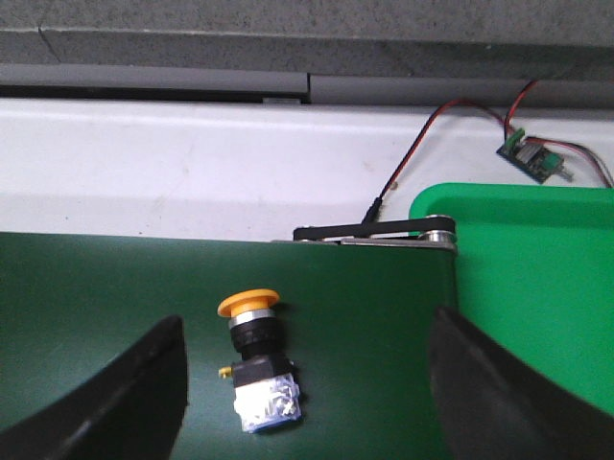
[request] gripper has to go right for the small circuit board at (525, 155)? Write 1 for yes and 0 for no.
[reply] 1
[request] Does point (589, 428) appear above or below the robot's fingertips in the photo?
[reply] below
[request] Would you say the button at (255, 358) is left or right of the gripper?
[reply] left
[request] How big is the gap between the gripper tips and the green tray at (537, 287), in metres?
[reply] 0.316 m
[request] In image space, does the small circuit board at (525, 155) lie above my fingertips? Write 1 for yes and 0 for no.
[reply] 1
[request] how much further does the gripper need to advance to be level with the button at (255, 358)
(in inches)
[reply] 5.1 in
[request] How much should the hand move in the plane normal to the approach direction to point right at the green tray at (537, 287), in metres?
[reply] right by 0.179 m and down by 0.111 m
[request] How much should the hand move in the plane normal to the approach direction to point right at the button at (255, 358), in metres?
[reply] left by 0.032 m and down by 0.101 m
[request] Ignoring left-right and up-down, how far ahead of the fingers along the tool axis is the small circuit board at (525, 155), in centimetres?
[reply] 32.2 cm
